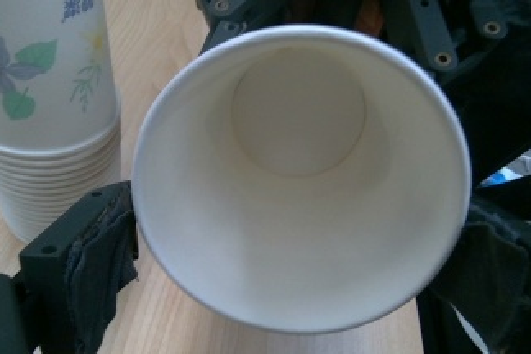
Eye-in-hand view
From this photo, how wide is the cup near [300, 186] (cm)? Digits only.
7
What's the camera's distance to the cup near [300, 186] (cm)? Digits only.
14
